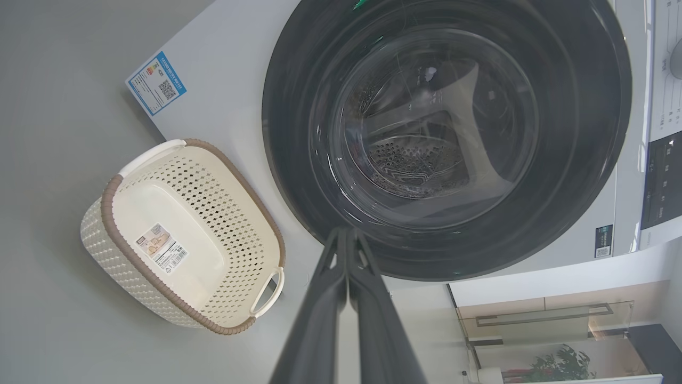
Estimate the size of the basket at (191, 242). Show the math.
True size ≈ 27.8 cm
Endpoints: (124, 167), (258, 316)
Apparent size = √((258 - 124)² + (316 - 167)²) = 200 px
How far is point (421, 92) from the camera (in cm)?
34.7
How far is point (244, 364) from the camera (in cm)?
55.2
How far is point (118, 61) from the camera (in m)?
0.397
